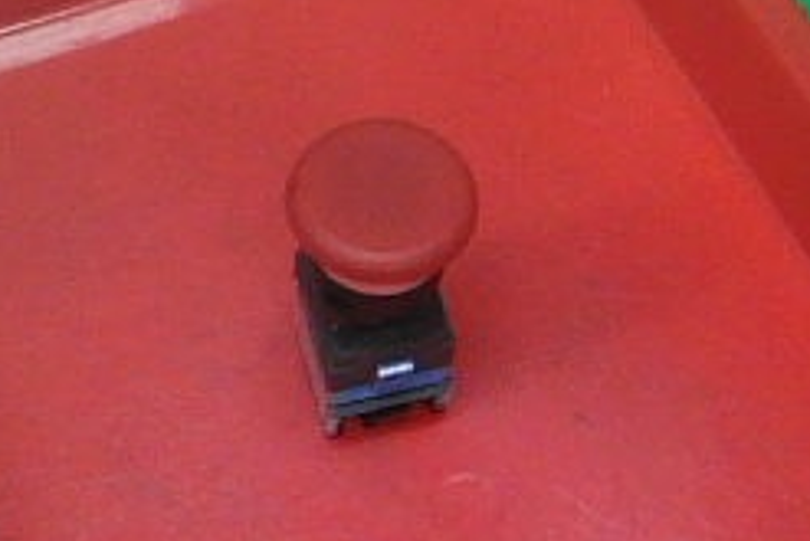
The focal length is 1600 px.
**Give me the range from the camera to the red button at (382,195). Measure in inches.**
12.4

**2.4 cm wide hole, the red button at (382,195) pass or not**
No

